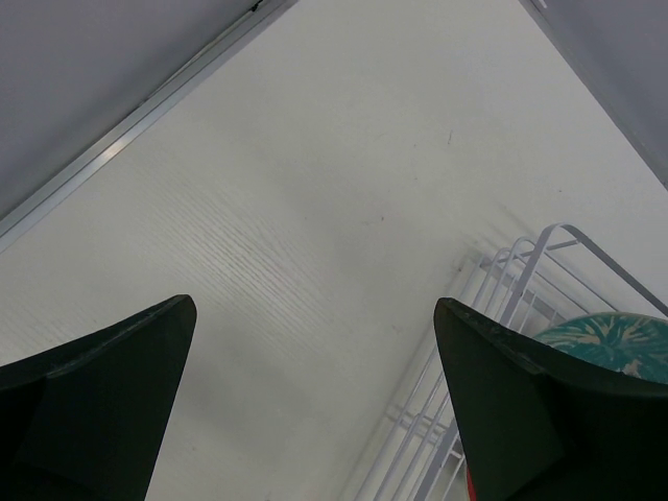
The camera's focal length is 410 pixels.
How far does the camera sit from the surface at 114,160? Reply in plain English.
Looks like 31.3 cm.
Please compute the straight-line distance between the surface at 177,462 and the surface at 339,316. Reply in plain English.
Around 16.9 cm.
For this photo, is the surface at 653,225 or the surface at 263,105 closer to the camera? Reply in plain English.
The surface at 263,105 is the nearer one.
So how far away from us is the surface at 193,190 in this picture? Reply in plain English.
The surface at 193,190 sits about 32.8 cm away.
